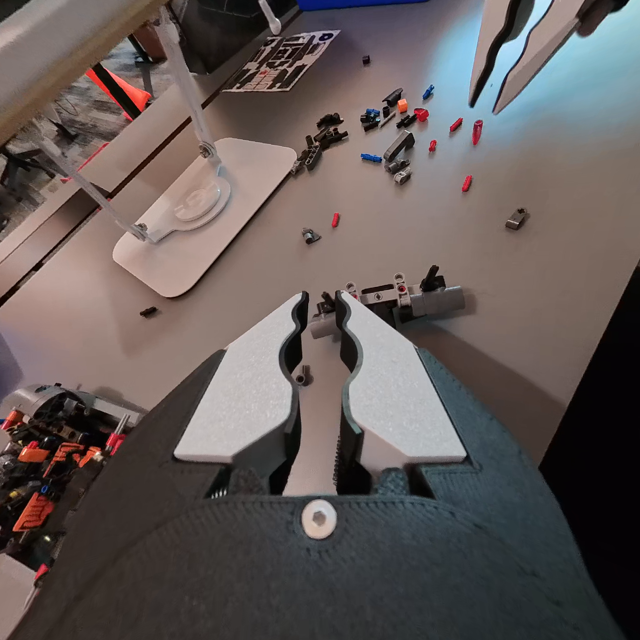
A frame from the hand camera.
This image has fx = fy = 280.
Let me check the distance from the point at <594, 543> to the point at <325, 453>. Answer in cm. Answer in a sentence.
They're about 13.6 centimeters apart.
In terms of distance to the camera, which is greater: the point at <138, 429> or the point at <381, 165>? Tell me briefly.
The point at <381, 165>, I'd say.
What depth does the camera see the point at <594, 543> at, in cm? Answer in a sentence.
The camera is 12.9 centimeters from the point at <594, 543>.
Compute the depth of the point at <549, 53> in camera coordinates. Answer in cm. Tell me briefly.
About 21.0 centimeters from the camera.
